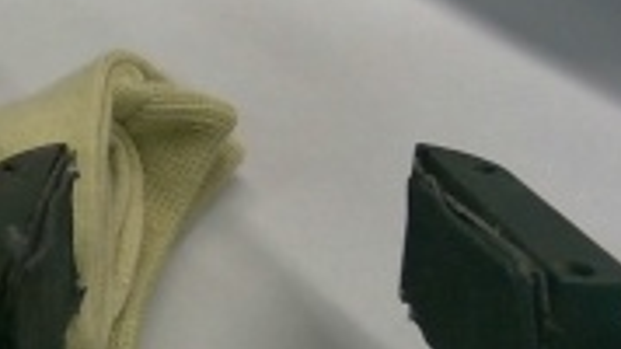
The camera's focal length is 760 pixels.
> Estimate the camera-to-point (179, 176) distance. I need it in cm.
12.0
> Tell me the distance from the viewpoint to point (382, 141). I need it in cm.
15.6
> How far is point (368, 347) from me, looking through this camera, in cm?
13.2
